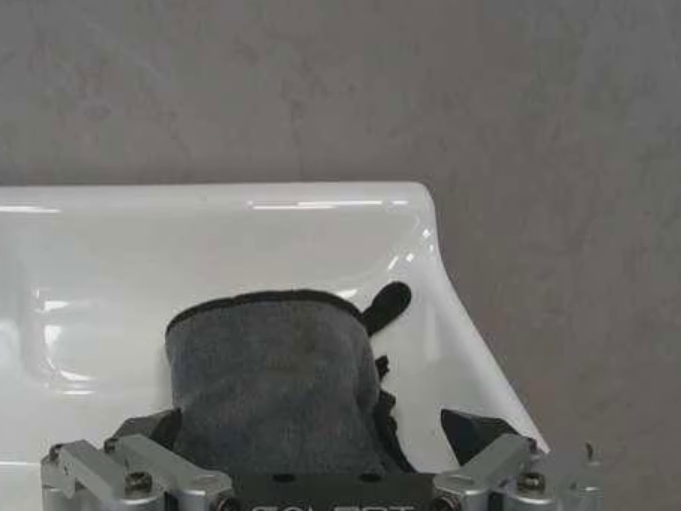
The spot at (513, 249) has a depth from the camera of 40.3 cm.
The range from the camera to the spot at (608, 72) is 34.7 cm.
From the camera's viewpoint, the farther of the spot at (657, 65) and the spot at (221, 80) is the spot at (657, 65).
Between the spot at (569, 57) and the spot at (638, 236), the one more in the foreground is the spot at (569, 57).
